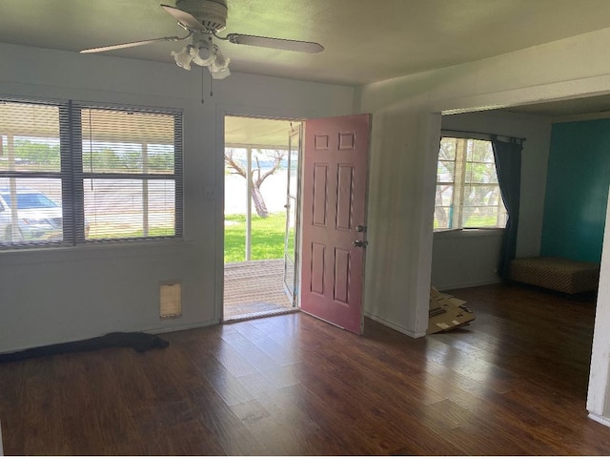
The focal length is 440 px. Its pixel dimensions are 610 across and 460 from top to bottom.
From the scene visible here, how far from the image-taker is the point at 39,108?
336cm

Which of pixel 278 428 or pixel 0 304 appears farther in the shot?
pixel 0 304

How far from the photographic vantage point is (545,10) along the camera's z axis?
2277mm

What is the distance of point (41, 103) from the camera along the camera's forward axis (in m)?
3.36

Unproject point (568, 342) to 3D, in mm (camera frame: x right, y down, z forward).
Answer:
(2350, 998, 3963)

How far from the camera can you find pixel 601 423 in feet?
8.66

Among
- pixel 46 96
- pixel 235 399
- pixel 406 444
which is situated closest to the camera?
pixel 406 444

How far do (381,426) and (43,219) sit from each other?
289 cm

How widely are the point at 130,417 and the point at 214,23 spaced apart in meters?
2.23

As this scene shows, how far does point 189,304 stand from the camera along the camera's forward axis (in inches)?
161

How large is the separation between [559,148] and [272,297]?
4452mm

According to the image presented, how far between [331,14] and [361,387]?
2.33m

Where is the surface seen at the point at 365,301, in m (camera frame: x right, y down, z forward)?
(0.63, 0.74, 4.61)

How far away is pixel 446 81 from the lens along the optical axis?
11.8 ft

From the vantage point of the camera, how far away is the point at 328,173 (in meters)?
4.21

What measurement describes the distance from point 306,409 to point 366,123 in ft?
7.68

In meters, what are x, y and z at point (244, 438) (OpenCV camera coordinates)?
(-0.33, 1.13, 2.41)

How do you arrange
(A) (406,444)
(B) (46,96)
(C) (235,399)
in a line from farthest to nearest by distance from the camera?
1. (B) (46,96)
2. (C) (235,399)
3. (A) (406,444)

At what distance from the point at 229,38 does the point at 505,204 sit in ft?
16.2

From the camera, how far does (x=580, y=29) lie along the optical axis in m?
2.56

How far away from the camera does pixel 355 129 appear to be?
3.90m

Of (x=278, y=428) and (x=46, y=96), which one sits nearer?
(x=278, y=428)
